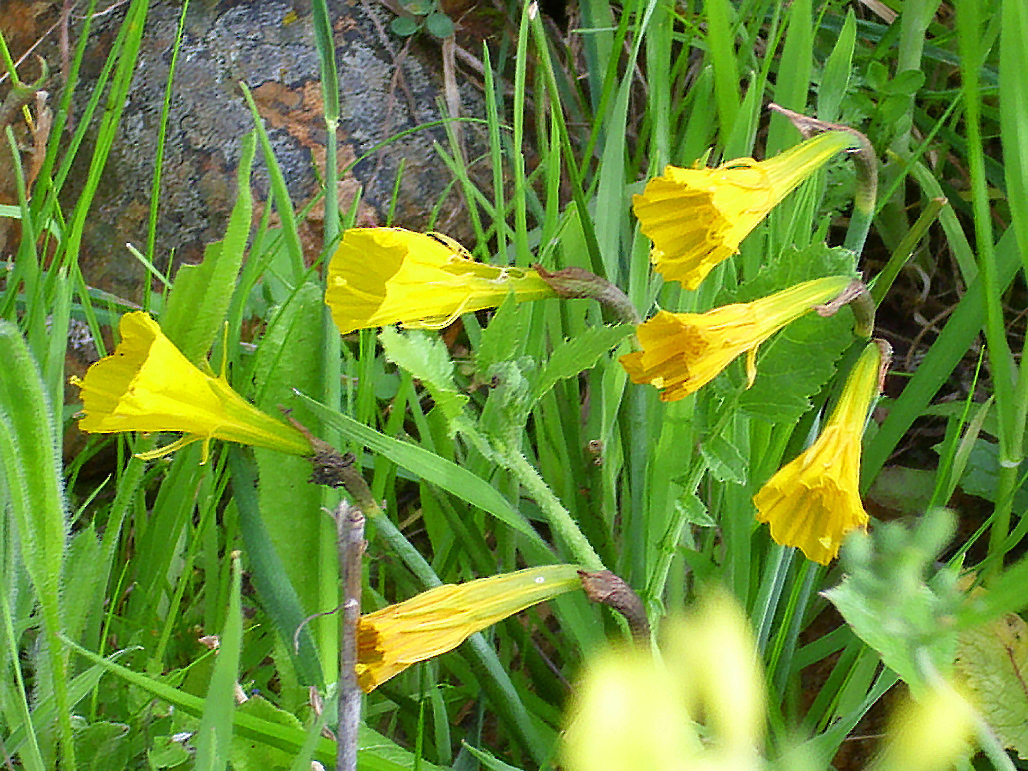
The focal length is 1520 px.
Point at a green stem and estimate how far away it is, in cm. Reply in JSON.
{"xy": [553, 511], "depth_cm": 20.6}
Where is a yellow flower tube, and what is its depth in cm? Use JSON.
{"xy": [172, 398], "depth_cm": 20.3}
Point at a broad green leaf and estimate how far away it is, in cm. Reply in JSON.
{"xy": [282, 471], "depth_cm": 23.3}
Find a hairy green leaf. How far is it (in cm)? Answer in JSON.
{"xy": [212, 276], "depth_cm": 22.4}
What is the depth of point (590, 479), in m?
0.261
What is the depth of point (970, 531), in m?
0.294
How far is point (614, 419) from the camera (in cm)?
24.2
